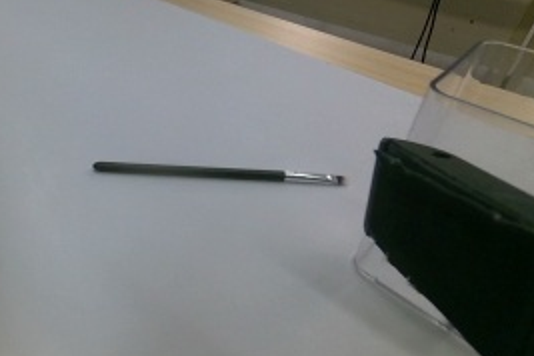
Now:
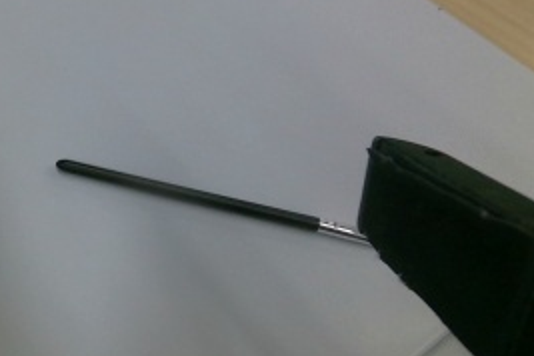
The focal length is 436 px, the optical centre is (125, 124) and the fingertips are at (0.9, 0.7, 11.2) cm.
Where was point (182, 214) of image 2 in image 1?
[191, 184]
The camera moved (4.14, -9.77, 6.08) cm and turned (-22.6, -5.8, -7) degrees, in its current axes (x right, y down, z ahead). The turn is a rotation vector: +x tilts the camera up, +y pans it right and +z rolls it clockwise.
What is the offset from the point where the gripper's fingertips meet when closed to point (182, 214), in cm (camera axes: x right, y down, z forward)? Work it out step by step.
Match in image 1: (191, 184)
Lens distortion: small
Without the rotation = (191, 184) rotated by (22.6, 5.8, 7) degrees = (242, 20)
Disparity in y = 20 − 214 = -194 px
Pixels from centre = 20 − 124 = -104 px
Depth = (focal length × move down − pixels from centre × move ahead) ÷ disparity = (436 × (-9.77) − (-104) × 6.08) ÷ (-194) = (-4259.72 − (-632.32)) ÷ (-194) = -3627.4 ÷ (-194) = 18.7 cm
Right of the camera = (x − centre x) × depth ÷ focal length = (182 − 125) × 18.7 ÷ 436 = 2.4 cm
Down from the camera = (y − centre y) × depth ÷ focal length = (214 − 124) × 18.7 ÷ 436 = 3.9 cm
Offset = (right, down, depth) − fingertips = (2.4, 3.9, 18.7) − (0.9, 0.7, 11.2) = (1.5, 3.2, 7.5) cm
Between the fingers? no
